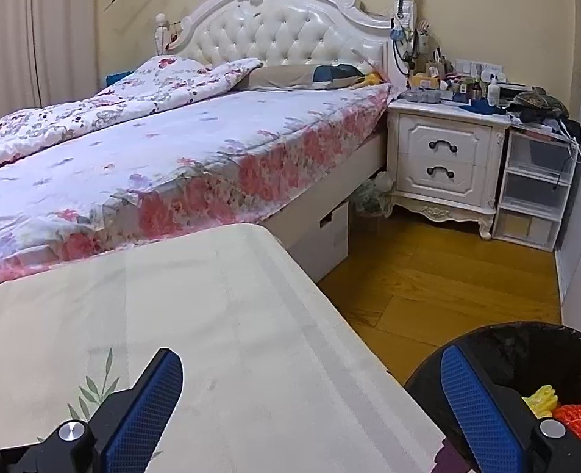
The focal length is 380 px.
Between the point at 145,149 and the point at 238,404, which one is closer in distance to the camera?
the point at 238,404

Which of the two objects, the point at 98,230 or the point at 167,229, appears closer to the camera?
the point at 98,230

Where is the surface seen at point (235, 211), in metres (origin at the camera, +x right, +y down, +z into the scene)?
(-0.120, -0.054, 0.804)

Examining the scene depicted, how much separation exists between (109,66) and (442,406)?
3.38 metres

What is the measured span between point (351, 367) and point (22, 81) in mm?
2989

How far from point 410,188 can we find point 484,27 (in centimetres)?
95.1

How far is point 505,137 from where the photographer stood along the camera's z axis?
134.5 cm

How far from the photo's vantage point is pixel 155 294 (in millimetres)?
295

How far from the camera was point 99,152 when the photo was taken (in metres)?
0.86

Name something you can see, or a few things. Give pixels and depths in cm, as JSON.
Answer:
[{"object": "cream floral cloth", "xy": [123, 332], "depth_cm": 25.5}, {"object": "floral cover", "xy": [160, 162], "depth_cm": 71.2}, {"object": "white nightstand", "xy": [446, 155], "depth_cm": 148.0}, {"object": "bin", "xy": [550, 357], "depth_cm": 30.6}]

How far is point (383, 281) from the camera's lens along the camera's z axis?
1335mm

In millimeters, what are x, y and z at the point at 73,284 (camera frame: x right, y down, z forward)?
(-207, 43, 312)

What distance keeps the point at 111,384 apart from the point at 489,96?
174.9 centimetres

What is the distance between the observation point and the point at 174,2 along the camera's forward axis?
7.600 ft

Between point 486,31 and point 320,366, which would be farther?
point 486,31

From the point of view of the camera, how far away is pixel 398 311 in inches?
46.57

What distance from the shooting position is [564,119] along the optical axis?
126.9cm

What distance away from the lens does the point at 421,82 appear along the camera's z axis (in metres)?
1.64
